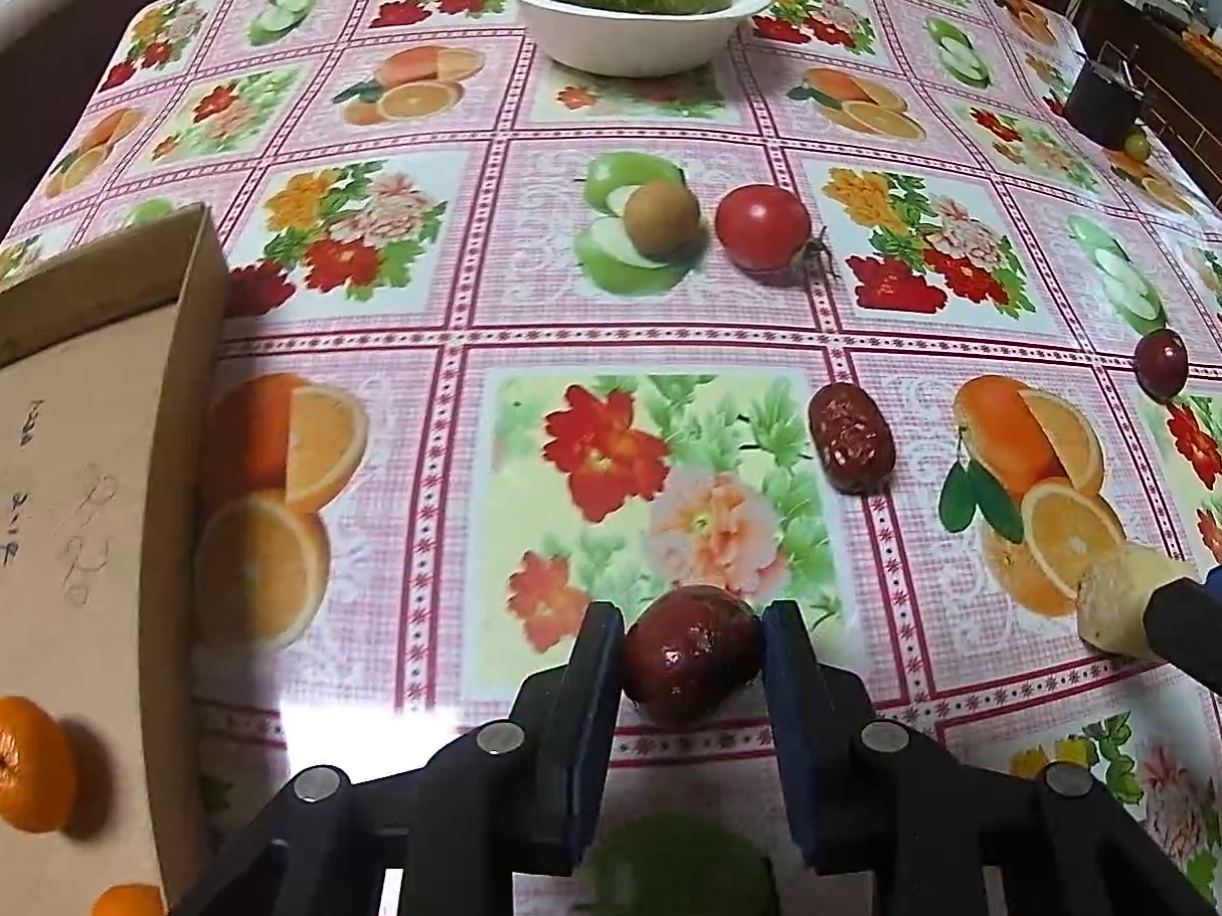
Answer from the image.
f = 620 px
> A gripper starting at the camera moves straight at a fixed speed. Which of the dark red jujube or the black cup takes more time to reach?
the black cup
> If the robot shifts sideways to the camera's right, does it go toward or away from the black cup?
toward
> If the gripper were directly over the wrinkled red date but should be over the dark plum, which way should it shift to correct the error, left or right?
right
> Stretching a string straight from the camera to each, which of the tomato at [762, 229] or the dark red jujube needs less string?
the dark red jujube
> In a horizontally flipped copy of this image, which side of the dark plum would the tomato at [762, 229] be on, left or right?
right
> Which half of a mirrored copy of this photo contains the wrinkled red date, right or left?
left
